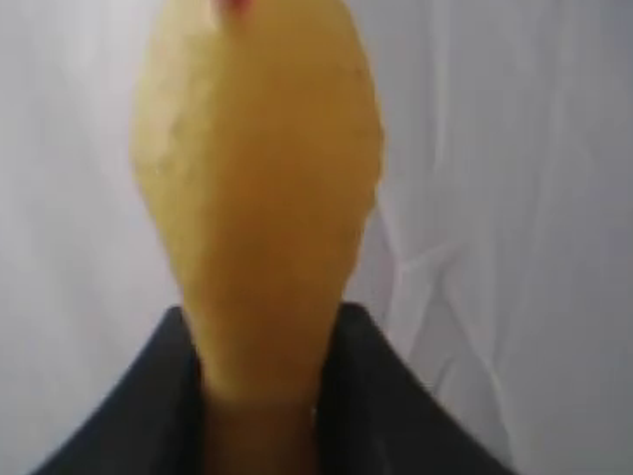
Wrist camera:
how far away is point <288, 70> from the camera in this shot
A rough figure will do. Spell it out. -> eight centimetres
is point <14, 84> closer than 92 centimetres to the camera
(Y/N) -> Y
Is point <424, 468> or is point <495, 141> the farther one from the camera? -> point <495, 141>
Not the pixel distance, the real one: how far is point <424, 468> from point <14, 84>? A rough figure will do. Spell it out. -> forty-eight centimetres
In the actual world, point <593, 236> is how far from point <495, 141>? A rough figure will do. Spell it out. -> six centimetres
If I'm looking through this camera, how far away is point <593, 236>? A rough figure will do. Spell it out. -> thirty-eight centimetres
At what distance from the camera does point <120, 269> appear? A rough figure will do. Spell it out. -> forty-eight centimetres
How far from the camera would you say point <602, 285> is? A rough figure will do. Spell it out. -> thirty-eight centimetres
